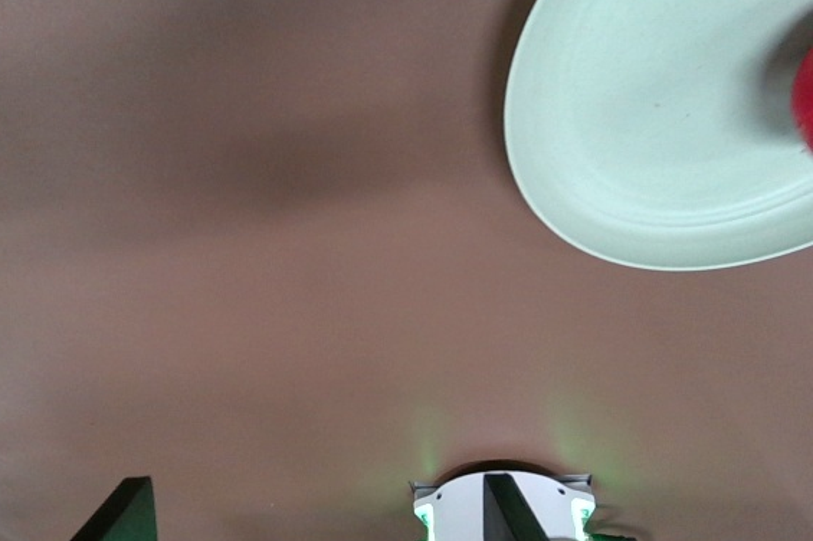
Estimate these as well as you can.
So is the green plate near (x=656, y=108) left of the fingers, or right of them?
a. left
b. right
b

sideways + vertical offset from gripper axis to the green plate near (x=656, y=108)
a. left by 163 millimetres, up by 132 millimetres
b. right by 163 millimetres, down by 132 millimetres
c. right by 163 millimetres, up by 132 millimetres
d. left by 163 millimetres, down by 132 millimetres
c

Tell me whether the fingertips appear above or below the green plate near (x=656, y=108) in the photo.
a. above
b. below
b

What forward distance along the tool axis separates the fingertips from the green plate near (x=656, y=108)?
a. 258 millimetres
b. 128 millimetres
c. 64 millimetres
b

